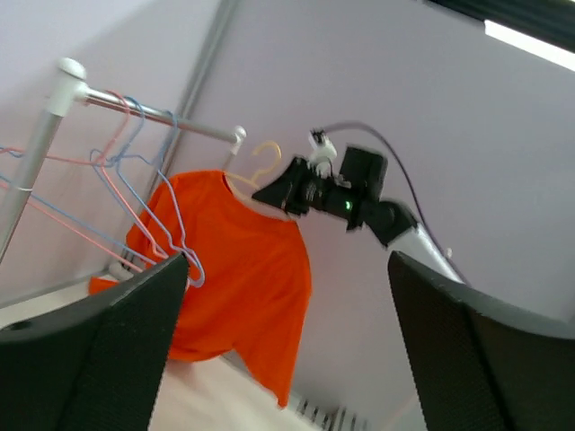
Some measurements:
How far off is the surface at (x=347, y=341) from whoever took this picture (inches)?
34.4 inches
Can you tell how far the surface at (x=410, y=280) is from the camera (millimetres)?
125 millimetres
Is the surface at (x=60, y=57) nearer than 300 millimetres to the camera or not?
no
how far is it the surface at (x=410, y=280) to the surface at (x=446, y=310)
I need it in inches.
1.2 inches
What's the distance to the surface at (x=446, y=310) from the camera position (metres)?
0.096 metres
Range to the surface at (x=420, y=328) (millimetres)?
115 millimetres
